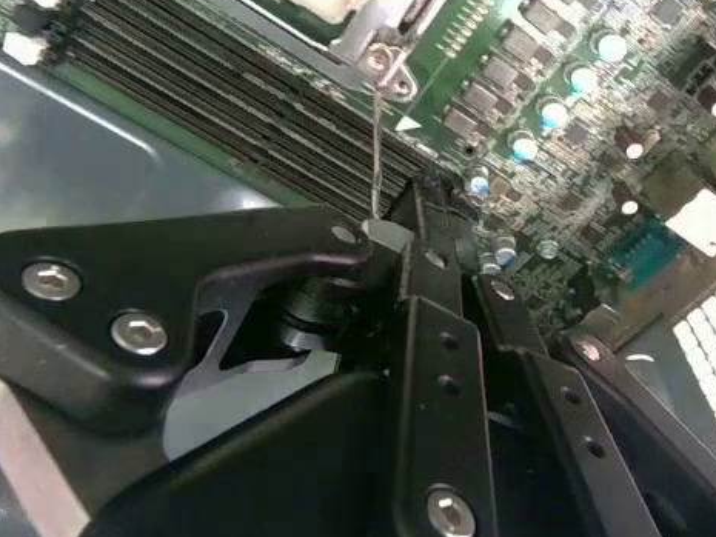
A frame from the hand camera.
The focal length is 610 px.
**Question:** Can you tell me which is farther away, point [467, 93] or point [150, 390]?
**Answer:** point [467, 93]

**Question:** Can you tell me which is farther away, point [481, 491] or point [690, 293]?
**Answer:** point [690, 293]

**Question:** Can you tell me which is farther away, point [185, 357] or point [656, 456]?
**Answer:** point [656, 456]

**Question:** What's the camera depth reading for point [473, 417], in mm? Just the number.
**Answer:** 78

